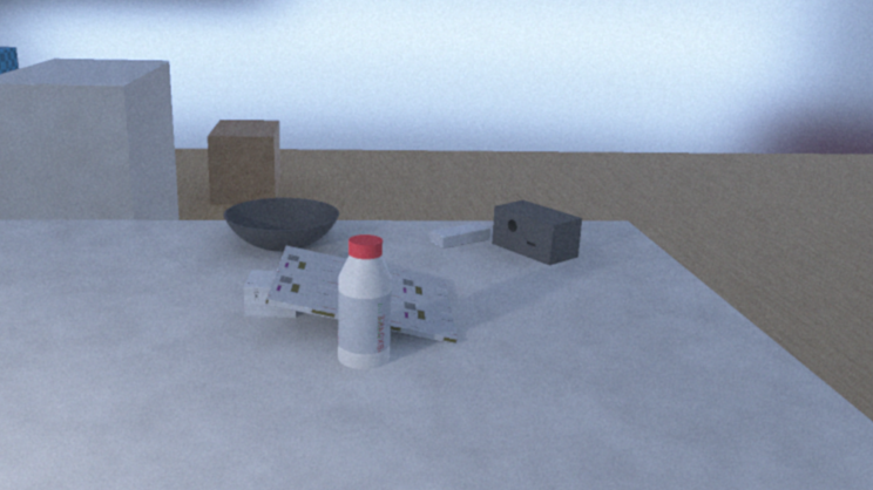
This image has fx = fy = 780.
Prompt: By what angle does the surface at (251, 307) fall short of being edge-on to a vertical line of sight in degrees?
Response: 0 degrees

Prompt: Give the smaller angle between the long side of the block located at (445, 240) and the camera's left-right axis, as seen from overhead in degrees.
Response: 35 degrees

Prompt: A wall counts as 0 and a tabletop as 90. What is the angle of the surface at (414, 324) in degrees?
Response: 79 degrees

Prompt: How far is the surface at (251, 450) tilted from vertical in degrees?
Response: 90 degrees

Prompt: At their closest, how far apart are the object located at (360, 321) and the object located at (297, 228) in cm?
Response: 24.0 cm

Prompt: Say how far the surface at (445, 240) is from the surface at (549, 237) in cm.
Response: 13.6 cm

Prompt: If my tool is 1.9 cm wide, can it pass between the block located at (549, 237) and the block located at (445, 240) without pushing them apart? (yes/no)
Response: no

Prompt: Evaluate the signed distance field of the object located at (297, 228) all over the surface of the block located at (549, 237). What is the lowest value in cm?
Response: 20.2 cm

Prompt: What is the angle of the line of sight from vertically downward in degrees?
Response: 71 degrees

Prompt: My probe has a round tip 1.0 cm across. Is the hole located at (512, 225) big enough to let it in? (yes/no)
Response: yes

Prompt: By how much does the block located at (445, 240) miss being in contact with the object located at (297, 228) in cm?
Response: 12.2 cm

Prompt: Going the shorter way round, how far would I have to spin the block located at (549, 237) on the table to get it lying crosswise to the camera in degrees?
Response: 49 degrees

